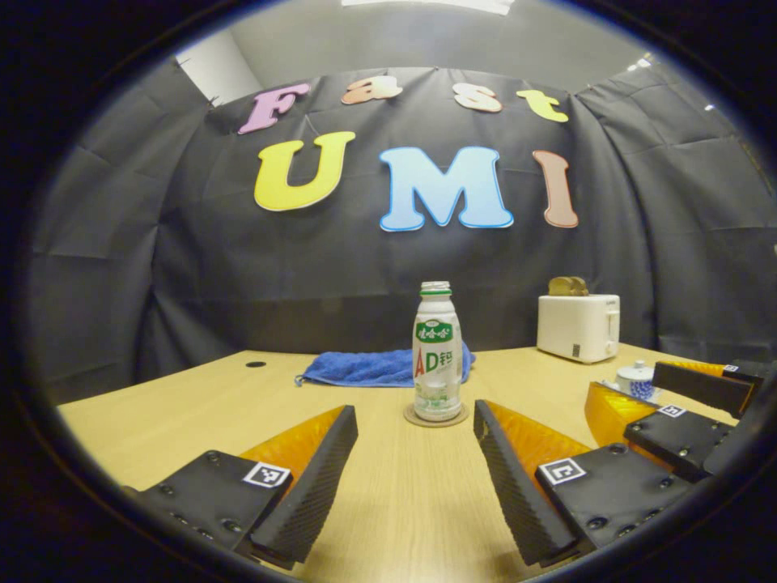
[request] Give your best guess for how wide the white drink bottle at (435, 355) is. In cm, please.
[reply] 6.3 centimetres
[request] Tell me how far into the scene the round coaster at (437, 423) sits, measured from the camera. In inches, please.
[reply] 12.5 inches
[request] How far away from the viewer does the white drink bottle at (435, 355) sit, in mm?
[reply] 314 millimetres
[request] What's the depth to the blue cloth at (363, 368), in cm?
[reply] 51.3 centimetres
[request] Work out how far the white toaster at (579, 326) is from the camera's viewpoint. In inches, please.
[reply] 19.3 inches
